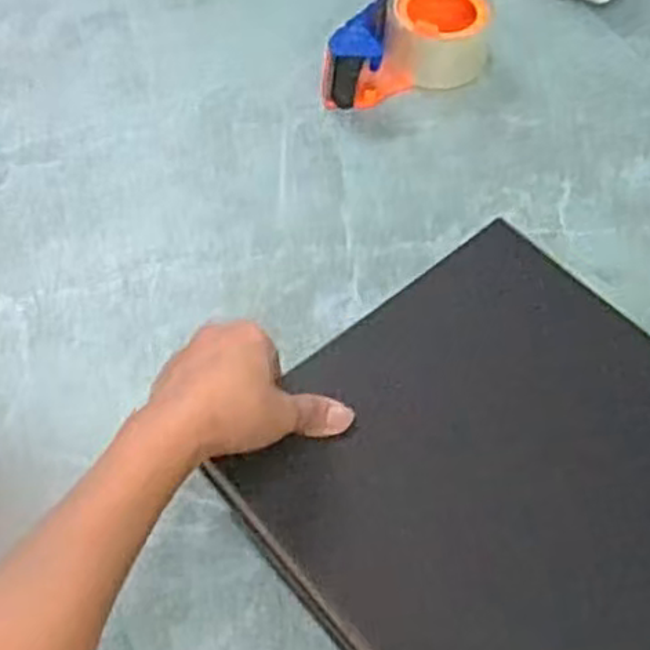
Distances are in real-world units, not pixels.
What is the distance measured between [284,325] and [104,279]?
0.14m

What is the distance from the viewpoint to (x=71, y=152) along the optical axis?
0.71m

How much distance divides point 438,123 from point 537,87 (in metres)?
0.10

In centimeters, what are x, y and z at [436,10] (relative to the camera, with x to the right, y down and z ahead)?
(9.5, -26.9, 74.4)

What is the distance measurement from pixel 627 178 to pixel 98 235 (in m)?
0.41

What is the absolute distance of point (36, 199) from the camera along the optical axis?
68.1 centimetres

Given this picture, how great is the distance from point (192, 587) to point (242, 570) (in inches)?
1.16

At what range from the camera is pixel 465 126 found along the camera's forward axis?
729 millimetres

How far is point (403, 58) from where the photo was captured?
2.451ft

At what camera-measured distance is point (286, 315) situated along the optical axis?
62.3 centimetres

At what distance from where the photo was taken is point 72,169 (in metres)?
0.70

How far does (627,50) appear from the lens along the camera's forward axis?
784 millimetres

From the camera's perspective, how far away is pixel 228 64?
0.77 m

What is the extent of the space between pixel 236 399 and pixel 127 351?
0.20 m

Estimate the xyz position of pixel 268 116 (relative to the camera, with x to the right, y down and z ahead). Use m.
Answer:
(-0.047, -0.174, 0.730)

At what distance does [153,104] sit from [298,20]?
16.9 cm

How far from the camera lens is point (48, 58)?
30.50 inches

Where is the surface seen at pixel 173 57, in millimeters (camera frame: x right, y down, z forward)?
(-135, -239, 779)
